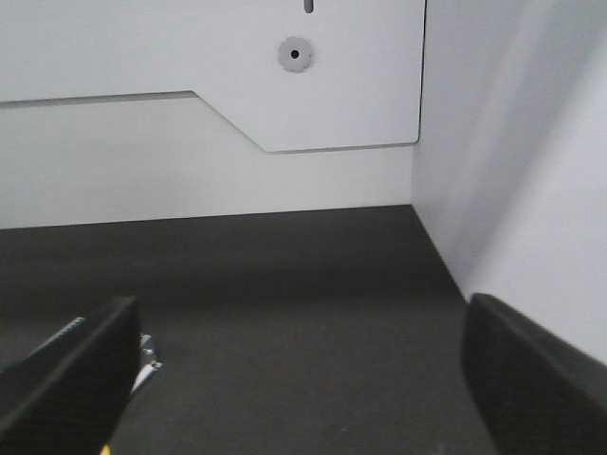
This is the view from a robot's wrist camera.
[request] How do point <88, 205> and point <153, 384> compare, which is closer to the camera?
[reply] point <153, 384>
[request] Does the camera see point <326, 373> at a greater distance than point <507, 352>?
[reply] yes
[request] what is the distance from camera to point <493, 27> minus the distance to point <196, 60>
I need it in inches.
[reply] -10.1in
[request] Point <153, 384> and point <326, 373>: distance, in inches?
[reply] 7.4in
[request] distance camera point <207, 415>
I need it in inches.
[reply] 18.4in
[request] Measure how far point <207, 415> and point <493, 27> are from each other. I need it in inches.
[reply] 19.1in
